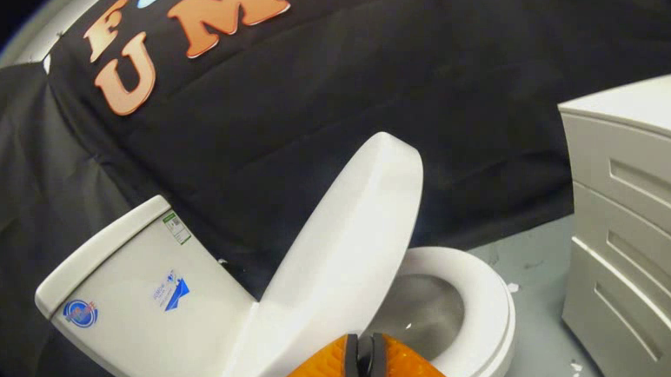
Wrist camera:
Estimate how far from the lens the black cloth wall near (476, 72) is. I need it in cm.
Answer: 81 cm.
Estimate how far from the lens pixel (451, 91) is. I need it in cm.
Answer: 86 cm.
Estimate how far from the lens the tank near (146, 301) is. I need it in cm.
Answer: 37 cm.
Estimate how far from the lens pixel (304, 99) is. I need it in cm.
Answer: 94 cm.
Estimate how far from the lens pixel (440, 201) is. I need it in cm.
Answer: 102 cm.
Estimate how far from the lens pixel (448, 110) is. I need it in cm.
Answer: 89 cm.
